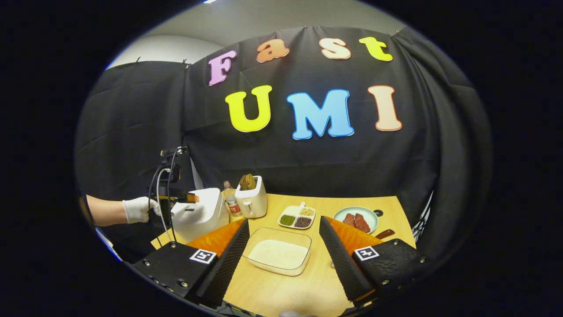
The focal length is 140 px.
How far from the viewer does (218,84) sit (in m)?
0.825

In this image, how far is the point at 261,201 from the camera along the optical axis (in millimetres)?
632

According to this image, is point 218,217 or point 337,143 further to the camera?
point 337,143

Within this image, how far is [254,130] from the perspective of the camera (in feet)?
2.785

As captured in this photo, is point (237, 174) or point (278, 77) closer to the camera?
point (278, 77)

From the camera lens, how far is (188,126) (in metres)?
1.008

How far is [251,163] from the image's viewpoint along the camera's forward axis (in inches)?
37.12

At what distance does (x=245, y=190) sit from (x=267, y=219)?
0.630 feet

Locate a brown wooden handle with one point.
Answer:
(385, 234)

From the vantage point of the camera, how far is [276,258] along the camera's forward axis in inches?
15.15

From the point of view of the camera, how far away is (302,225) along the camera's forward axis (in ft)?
1.813

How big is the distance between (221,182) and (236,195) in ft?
1.795

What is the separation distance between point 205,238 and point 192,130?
3.949 feet

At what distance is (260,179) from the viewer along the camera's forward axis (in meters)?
0.738

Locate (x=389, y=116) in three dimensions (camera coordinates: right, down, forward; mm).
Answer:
(600, -288, 597)

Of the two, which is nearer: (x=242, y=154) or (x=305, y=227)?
(x=305, y=227)

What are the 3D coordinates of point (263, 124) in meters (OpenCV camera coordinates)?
(-0.116, -0.253, 0.823)

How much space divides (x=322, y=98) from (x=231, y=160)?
0.766 m
